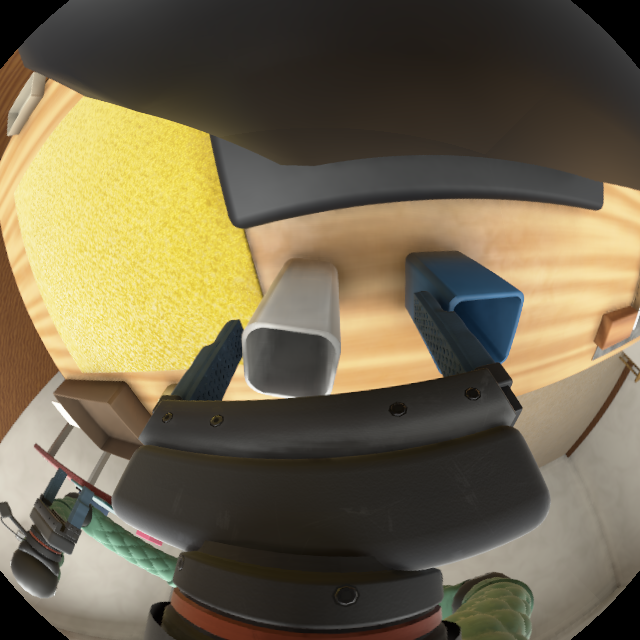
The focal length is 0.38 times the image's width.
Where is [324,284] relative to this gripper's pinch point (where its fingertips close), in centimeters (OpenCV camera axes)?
(-0.1, -2.3, 1.1)

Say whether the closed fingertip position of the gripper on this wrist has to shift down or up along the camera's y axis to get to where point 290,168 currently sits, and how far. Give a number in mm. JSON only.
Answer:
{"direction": "up", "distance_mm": 103}

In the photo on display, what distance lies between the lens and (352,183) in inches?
5.82

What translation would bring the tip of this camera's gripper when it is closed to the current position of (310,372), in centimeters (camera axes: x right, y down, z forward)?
(-1.0, 3.4, 0.3)

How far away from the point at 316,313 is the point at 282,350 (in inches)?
2.25

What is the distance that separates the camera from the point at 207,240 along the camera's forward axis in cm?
20.5

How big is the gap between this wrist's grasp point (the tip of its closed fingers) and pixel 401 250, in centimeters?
10.9

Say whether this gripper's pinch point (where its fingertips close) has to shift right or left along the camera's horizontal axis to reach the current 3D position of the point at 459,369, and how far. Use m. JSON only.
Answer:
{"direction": "right", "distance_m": 0.049}

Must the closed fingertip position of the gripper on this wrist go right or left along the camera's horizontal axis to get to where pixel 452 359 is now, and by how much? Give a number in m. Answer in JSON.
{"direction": "right", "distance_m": 0.050}

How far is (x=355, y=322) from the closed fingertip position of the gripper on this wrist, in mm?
100

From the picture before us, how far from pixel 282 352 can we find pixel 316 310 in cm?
5.5

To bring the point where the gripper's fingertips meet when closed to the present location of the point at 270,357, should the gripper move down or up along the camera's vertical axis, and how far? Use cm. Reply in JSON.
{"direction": "down", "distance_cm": 2.6}

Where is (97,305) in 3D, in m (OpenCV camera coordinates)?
(-0.317, -0.021, 0.247)

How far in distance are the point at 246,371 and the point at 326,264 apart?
0.383 ft

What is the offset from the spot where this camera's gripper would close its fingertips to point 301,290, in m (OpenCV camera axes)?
(-0.015, -0.018, -0.003)

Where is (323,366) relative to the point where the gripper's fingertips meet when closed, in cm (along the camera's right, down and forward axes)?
(-0.1, 3.1, 0.5)

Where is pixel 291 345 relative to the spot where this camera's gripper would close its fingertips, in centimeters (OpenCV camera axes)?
(-2.5, 1.9, 2.5)

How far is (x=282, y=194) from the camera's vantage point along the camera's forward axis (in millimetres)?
154

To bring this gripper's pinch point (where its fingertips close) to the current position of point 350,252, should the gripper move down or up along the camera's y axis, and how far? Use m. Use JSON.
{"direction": "up", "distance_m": 0.060}

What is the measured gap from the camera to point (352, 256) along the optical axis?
214 mm
